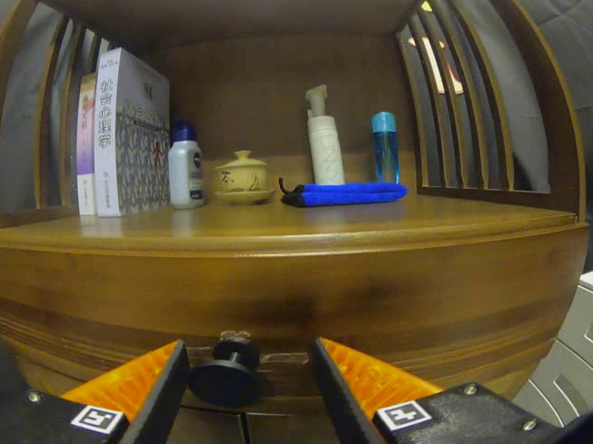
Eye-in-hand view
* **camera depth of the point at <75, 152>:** 32.3 cm
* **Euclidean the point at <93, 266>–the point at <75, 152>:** 27.6 cm
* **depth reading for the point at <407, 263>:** 16.4 cm
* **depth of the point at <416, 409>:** 6.9 cm
